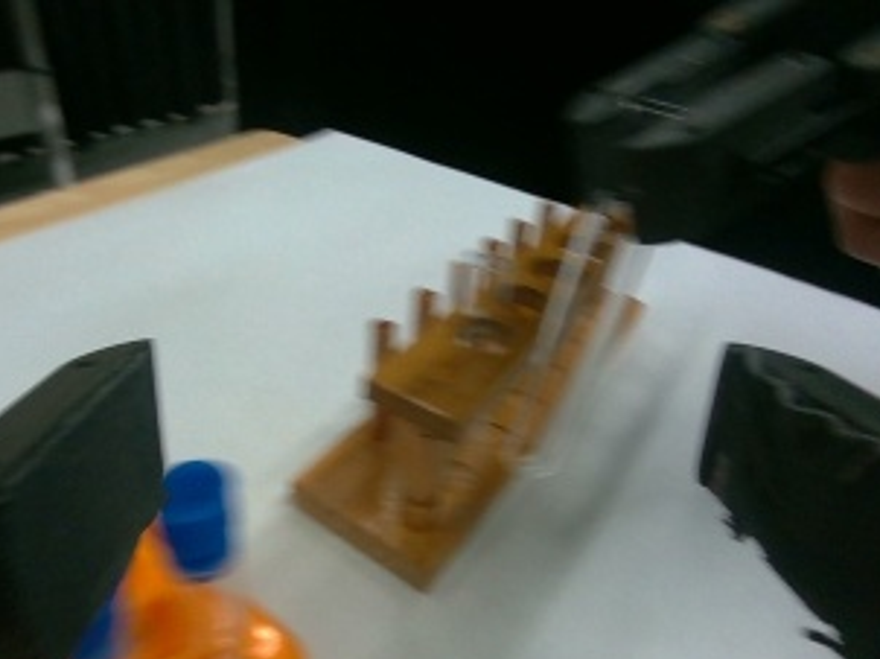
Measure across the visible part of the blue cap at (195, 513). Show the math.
Actual span ~ 2.1 cm
Edges: (195, 462), (195, 578)
Apparent span = 578 - 462 = 116 px
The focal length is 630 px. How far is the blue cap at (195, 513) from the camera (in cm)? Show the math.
Distance from the camera = focal length * actual span / apparent span = 630 * 2.1 / 116 = 11.4 cm
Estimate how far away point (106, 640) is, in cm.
9.4
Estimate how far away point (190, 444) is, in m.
0.286
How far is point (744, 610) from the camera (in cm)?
23.6
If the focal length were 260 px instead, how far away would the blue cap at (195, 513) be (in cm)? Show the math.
Distance from the camera = focal length * actual span / apparent span = 260 * 2.1 / 116 = 4.7 cm
